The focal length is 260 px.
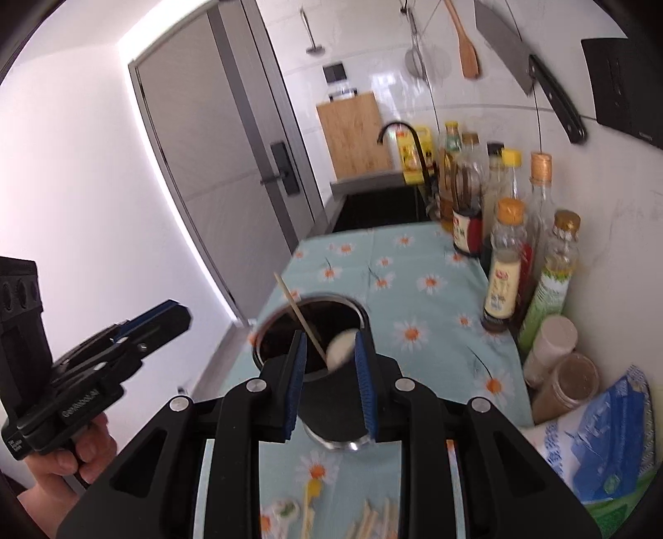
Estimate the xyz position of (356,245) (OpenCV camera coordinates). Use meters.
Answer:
(0.071, -0.077, 0.662)

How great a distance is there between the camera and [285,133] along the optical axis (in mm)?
1041

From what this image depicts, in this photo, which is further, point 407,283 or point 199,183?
point 199,183

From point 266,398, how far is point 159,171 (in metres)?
1.708

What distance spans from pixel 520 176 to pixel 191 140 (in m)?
1.472

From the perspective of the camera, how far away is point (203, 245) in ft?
5.027

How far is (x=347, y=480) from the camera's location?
22.1 centimetres

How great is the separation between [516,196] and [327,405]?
367 millimetres

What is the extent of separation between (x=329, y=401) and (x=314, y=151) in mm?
1101

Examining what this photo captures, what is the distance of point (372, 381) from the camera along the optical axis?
3.27 inches

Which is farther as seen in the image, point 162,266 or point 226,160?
point 162,266

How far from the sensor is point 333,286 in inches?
21.29

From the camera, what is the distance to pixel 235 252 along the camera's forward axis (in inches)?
60.24

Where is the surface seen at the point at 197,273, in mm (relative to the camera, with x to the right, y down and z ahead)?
(-914, -10, 1604)

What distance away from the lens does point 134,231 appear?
3.703 ft

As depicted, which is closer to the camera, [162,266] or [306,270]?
[306,270]

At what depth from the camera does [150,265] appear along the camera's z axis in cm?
123.8

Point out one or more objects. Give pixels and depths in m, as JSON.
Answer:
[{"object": "yellow-tipped utensil", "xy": [311, 493], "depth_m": 0.212}, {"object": "white spoon", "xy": [340, 346], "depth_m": 0.204}, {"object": "chopstick", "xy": [299, 317], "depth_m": 0.248}]
